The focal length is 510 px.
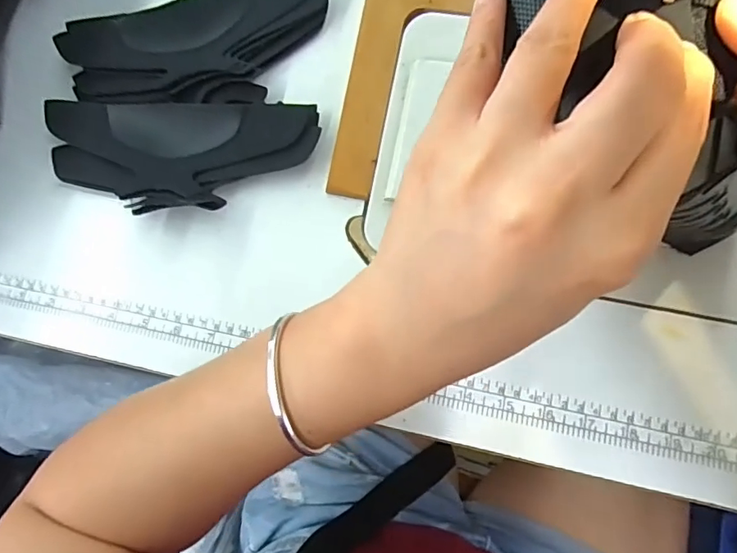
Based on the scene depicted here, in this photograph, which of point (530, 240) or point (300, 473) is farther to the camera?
point (300, 473)

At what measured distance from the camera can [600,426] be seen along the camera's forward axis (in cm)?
33.4

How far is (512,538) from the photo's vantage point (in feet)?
1.570

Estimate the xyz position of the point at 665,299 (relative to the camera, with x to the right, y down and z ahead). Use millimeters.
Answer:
(189, 15, 339)

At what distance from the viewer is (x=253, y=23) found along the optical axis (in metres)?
0.383

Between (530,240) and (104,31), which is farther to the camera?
(104,31)

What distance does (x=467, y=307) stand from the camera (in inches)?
6.35

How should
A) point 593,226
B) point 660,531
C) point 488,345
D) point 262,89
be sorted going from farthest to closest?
point 660,531, point 262,89, point 488,345, point 593,226

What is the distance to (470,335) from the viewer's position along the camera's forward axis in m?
0.169

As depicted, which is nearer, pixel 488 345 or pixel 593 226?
pixel 593 226

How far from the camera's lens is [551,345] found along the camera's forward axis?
1.127ft

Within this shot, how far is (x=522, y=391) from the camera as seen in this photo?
340 millimetres

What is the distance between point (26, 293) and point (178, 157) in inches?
6.03

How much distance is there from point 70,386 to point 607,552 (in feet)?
1.835

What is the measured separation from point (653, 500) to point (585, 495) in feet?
0.187

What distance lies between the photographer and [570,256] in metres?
0.138

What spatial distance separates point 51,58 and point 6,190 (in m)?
0.108

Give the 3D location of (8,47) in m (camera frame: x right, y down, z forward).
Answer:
(-0.279, -0.177, 0.382)

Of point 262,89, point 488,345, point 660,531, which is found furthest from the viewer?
point 660,531

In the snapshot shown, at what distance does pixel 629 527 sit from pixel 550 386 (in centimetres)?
24.6

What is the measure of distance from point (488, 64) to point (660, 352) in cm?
25.5

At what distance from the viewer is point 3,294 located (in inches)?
14.59

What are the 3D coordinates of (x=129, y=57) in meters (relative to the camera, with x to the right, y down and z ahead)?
(-0.185, -0.169, 0.386)
